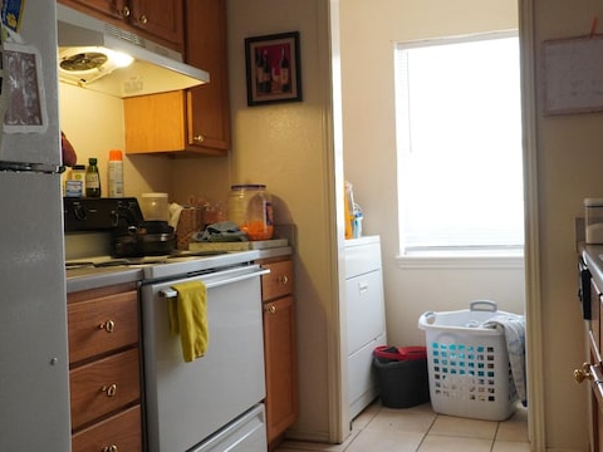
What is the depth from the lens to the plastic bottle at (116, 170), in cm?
265.6
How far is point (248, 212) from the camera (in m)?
2.85
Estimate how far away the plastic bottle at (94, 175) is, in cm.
248.6
